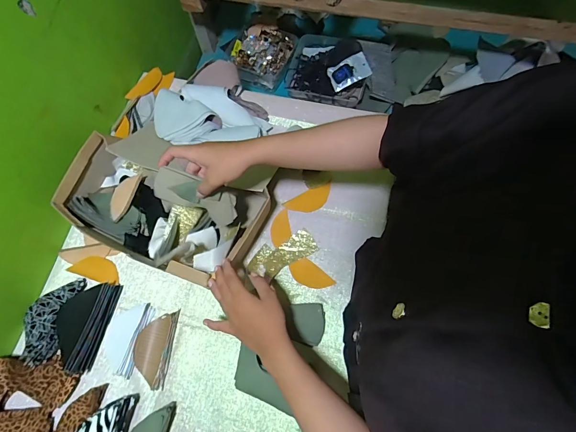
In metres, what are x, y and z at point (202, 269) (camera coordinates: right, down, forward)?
(-0.136, 0.085, 0.528)

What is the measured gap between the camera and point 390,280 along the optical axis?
0.307m

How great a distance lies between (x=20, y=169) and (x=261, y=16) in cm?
81.0

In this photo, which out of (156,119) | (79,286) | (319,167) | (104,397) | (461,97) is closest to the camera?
(461,97)

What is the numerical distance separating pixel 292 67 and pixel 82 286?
2.306 ft

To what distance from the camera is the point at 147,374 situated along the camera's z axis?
21.88 inches

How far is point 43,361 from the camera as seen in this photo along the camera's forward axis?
0.561m

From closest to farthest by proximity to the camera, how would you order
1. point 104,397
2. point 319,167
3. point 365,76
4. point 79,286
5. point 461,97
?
point 461,97 < point 319,167 < point 104,397 < point 79,286 < point 365,76

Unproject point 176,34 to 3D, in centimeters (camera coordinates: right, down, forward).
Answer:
(-29.0, -47.2, 86.5)

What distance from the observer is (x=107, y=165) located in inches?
26.22

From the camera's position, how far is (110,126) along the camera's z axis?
0.712 metres

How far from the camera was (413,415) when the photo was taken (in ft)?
0.792

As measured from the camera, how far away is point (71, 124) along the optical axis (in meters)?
0.607

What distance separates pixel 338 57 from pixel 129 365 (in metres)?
0.851

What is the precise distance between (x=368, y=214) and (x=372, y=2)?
42.5cm

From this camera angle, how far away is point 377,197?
0.650 m

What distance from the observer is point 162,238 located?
0.609m

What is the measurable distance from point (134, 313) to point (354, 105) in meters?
0.673

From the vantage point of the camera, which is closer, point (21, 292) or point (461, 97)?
point (461, 97)

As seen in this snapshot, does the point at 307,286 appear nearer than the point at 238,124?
Yes

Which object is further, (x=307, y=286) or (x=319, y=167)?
(x=307, y=286)

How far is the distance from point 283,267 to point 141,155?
0.343m

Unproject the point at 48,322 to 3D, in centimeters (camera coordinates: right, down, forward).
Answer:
(-42.2, 18.8, 58.5)
